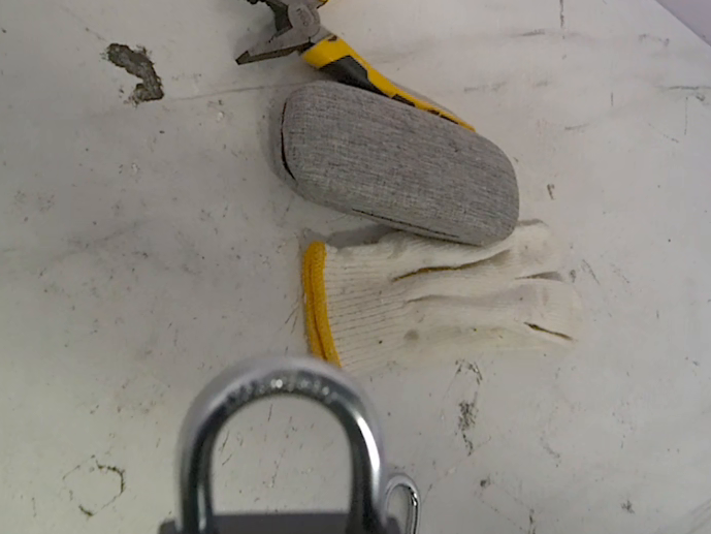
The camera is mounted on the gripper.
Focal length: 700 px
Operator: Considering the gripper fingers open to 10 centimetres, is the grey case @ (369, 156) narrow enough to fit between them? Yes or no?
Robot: yes
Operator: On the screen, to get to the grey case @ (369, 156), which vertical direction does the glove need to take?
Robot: up
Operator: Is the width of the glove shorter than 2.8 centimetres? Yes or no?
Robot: no
